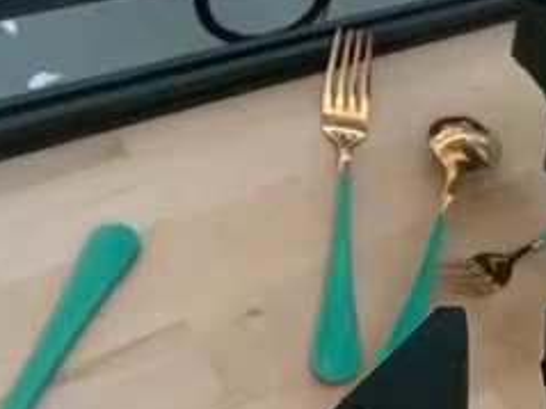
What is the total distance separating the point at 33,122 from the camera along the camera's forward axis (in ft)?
1.22

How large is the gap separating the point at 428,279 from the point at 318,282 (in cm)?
5.3

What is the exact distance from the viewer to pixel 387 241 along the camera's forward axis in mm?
366

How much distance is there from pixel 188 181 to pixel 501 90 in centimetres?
19.9

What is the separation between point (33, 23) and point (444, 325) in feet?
5.62

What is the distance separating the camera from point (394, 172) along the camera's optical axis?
0.39 m

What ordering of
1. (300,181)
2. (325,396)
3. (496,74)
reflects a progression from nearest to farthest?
(325,396), (300,181), (496,74)

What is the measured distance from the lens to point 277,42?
0.42 m

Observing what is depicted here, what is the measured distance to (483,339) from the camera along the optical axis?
13.17 inches

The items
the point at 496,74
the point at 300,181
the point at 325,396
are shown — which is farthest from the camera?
the point at 496,74

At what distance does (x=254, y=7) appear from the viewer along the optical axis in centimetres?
170.1

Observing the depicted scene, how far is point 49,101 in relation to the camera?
380 mm

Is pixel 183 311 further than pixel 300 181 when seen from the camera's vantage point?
No

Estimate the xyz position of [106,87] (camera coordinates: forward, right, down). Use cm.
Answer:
(38.9, -7.8, -5.7)

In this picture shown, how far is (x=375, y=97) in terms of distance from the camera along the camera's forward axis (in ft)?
1.41

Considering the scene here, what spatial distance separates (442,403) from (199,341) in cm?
26.1

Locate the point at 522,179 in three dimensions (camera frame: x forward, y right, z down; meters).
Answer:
(0.398, 0.139, -0.014)

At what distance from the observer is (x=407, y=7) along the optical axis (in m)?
0.45

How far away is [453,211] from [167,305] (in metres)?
0.15

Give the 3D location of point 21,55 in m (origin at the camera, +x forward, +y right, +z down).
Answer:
(1.623, -0.486, -0.296)

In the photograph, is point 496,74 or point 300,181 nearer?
point 300,181

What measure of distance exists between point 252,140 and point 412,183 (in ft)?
0.28

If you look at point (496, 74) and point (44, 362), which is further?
point (496, 74)
